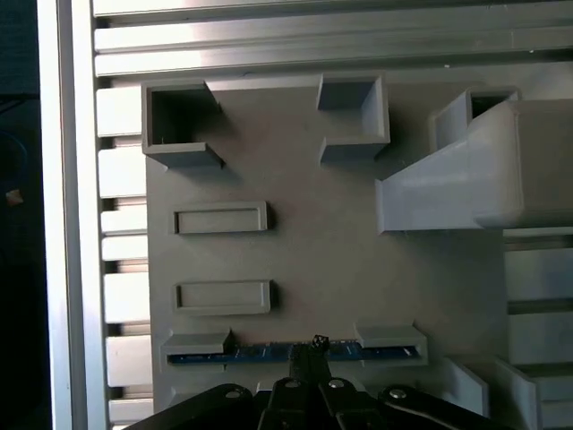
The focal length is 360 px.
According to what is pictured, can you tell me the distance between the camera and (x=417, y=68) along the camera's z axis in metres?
0.225

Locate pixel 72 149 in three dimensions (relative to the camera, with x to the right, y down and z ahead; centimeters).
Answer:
(-13.7, -4.6, 22.7)

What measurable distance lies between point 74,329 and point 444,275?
233mm

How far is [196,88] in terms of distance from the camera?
0.185 meters

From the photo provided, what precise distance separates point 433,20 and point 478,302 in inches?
7.09

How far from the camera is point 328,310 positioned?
0.704ft

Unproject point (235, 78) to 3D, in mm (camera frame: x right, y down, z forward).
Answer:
(-31, -90, 225)

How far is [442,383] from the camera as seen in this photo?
21.2 cm

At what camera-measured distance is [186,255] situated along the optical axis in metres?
0.217

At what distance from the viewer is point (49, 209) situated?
22.5 cm

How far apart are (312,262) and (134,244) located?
0.113 meters

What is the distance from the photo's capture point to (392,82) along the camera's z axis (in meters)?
0.224

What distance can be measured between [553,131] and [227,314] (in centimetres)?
18.3

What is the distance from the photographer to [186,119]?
8.62 inches

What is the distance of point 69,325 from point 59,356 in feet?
0.065

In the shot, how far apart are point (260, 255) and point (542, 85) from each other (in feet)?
0.686

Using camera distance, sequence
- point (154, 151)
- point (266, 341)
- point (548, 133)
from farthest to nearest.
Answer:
point (266, 341) > point (154, 151) > point (548, 133)

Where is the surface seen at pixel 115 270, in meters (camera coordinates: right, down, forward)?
(-0.109, 0.033, 0.226)

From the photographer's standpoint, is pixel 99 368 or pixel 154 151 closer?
pixel 154 151

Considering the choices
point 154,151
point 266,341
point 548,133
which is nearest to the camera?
point 548,133

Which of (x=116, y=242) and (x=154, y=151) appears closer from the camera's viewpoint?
(x=154, y=151)

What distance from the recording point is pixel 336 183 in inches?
8.52
